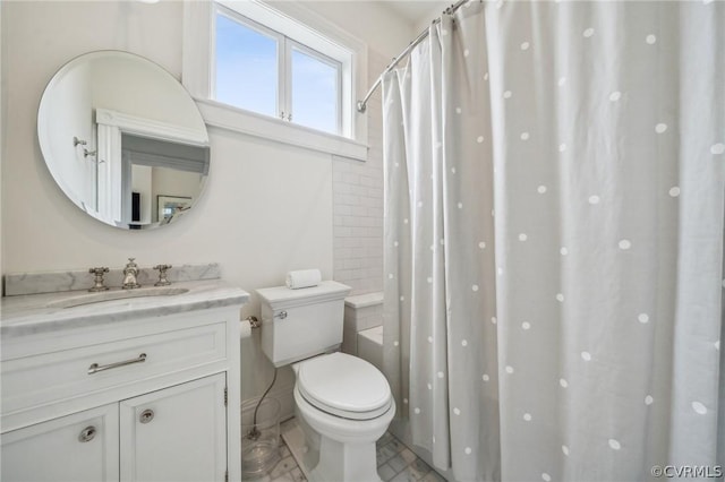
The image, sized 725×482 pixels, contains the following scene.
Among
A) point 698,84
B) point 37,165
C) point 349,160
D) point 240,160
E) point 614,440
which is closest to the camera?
point 698,84

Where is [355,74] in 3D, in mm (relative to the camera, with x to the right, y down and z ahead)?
(-55, -1242, 1895)

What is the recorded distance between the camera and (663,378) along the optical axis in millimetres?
649

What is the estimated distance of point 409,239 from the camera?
1.30 metres

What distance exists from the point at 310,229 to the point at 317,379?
88 cm

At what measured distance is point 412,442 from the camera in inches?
49.5

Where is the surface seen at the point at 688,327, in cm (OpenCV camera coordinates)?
(75, 20, 59)

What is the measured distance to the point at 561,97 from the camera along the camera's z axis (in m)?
0.75

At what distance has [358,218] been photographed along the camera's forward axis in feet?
6.23

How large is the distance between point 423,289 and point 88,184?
149cm

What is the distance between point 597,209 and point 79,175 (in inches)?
72.7

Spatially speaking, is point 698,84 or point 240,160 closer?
point 698,84

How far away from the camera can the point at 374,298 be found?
5.85 feet

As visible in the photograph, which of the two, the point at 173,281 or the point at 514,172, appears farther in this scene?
the point at 173,281

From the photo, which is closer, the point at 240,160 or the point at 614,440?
the point at 614,440

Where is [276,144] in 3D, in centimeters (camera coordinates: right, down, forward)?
(-52, -58, 154)

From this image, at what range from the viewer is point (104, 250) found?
3.60 feet

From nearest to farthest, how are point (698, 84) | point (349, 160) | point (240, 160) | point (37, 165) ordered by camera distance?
1. point (698, 84)
2. point (37, 165)
3. point (240, 160)
4. point (349, 160)

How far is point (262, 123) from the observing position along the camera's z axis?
4.82ft

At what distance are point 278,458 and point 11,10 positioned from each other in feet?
7.12

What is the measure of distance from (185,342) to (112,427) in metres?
0.28

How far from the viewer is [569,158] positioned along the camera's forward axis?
2.41 feet

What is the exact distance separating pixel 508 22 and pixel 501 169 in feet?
1.56
